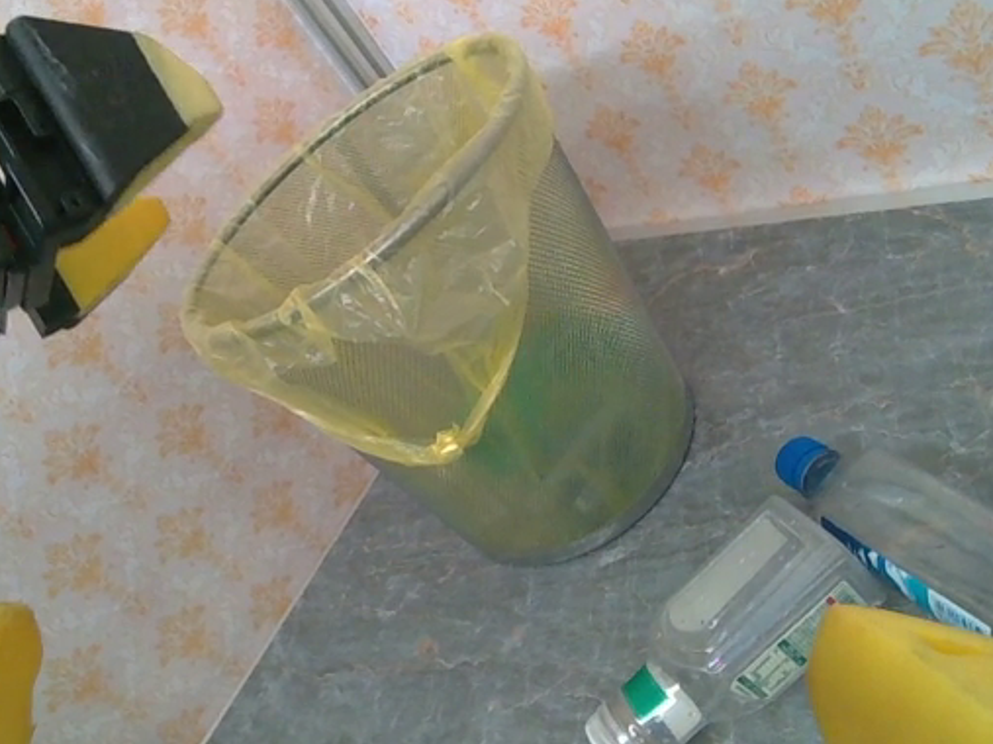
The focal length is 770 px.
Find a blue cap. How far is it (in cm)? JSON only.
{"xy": [802, 466], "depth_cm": 42.7}
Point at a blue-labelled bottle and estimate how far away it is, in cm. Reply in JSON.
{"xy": [968, 564], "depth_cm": 33.4}
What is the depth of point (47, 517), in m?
0.621
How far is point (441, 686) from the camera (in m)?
0.526
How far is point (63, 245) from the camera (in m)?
0.238
